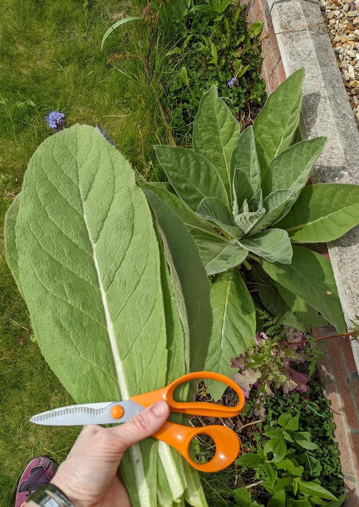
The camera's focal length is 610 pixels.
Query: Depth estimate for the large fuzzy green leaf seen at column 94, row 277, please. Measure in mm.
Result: It's about 581 millimeters away.
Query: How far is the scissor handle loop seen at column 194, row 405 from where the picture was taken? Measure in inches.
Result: Its depth is about 23.9 inches.
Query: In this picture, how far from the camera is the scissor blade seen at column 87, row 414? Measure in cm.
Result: Roughly 59.4 centimeters from the viewpoint.
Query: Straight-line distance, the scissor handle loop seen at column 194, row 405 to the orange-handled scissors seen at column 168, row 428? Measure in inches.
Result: Around 1.3 inches.
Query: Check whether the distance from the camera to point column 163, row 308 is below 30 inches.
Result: Yes.
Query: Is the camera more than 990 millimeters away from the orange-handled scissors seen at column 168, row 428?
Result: No.
